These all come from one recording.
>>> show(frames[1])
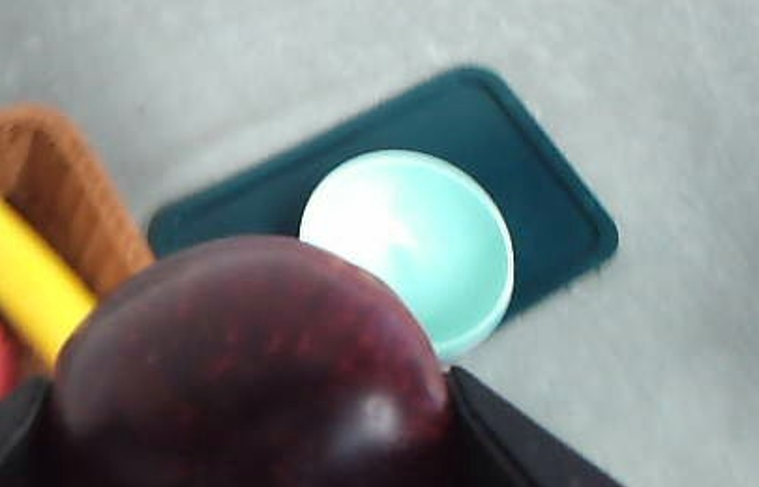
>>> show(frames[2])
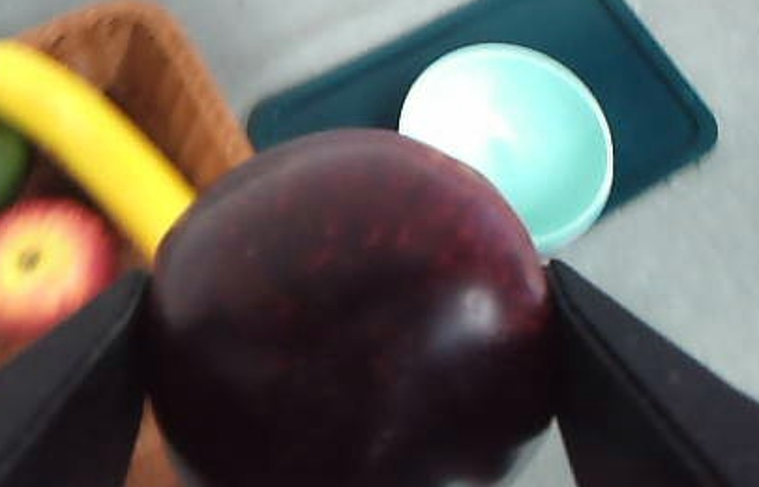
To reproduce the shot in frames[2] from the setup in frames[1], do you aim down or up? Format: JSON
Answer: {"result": "down"}
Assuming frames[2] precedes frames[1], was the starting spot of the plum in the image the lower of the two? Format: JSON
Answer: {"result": "no"}
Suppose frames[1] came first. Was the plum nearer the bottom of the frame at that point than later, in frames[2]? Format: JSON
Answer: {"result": "yes"}
